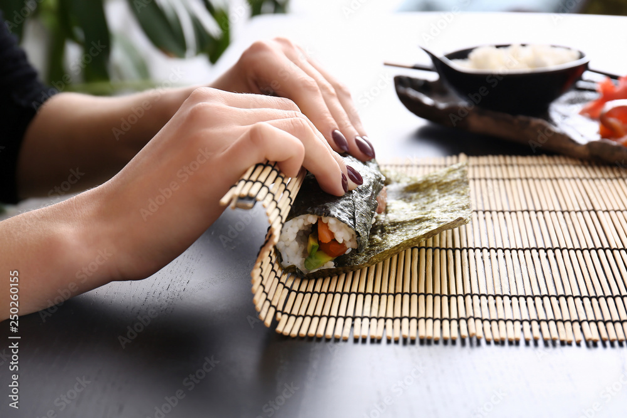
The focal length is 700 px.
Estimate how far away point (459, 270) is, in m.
0.420
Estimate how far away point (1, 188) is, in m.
0.598
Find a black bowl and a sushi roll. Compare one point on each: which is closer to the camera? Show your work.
Black bowl: at (508, 83), depth ≈ 56.6 cm
Sushi roll: at (330, 221), depth ≈ 42.1 cm
Depths: 42.1 < 56.6
Closer to the camera: sushi roll
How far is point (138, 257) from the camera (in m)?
0.405
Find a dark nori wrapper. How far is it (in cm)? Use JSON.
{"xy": [405, 217], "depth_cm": 47.2}
